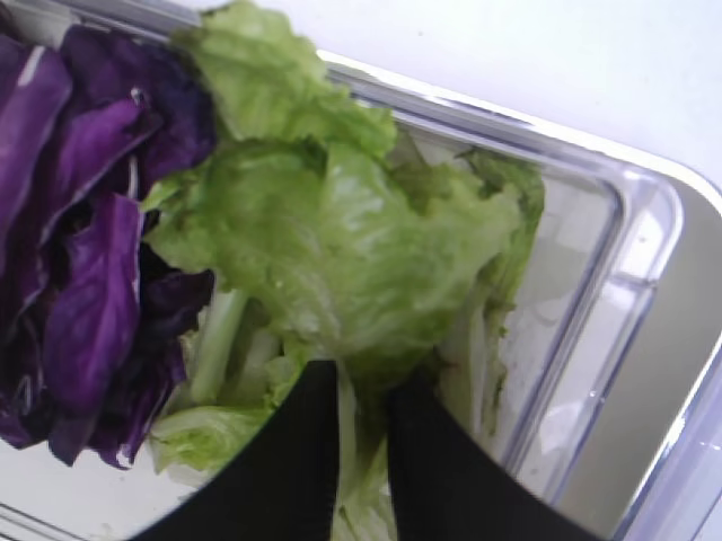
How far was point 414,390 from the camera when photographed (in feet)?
0.332

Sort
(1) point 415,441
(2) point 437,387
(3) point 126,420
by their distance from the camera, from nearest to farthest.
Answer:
(1) point 415,441
(2) point 437,387
(3) point 126,420

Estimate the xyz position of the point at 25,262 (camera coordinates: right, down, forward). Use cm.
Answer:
(-8.7, 0.2, 14.3)

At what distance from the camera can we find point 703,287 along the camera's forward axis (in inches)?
5.89

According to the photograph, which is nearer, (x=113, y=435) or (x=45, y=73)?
(x=45, y=73)

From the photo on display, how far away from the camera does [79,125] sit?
5.42 inches

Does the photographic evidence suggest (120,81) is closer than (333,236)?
No

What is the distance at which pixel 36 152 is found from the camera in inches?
5.36

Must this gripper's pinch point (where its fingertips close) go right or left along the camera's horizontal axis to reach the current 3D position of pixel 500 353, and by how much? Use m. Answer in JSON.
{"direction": "right", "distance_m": 0.034}

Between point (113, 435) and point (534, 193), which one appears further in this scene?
point (113, 435)

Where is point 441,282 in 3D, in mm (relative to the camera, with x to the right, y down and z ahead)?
(15, 6, 105)

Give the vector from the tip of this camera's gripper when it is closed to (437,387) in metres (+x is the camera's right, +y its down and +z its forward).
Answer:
(0.018, 0.000, 0.016)

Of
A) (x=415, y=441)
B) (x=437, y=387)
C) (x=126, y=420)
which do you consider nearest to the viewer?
(x=415, y=441)

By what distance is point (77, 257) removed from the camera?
0.150 m

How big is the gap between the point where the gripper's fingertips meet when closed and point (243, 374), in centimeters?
4.5

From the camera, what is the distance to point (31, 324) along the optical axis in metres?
0.160

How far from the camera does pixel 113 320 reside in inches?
5.73

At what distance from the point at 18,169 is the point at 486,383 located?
0.408 feet

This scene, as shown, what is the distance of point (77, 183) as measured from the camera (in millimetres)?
139

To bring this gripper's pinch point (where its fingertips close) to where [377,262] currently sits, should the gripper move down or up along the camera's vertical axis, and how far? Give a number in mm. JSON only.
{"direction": "up", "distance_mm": 31}

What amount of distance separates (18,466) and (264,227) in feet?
0.549

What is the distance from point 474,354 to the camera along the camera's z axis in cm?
13.0

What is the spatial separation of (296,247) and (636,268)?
66 mm

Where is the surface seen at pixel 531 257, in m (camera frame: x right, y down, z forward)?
(0.048, 0.001, 0.156)

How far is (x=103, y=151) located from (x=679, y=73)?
0.146 meters

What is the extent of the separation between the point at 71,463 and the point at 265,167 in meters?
0.110

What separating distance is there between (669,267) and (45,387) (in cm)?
17.6
